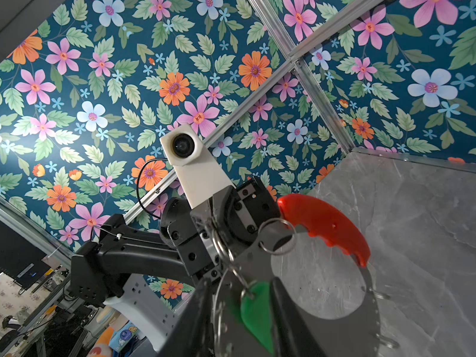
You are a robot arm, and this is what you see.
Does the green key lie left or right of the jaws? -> right
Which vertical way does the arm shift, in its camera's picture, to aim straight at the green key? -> down
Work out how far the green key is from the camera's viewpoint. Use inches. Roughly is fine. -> 4 inches
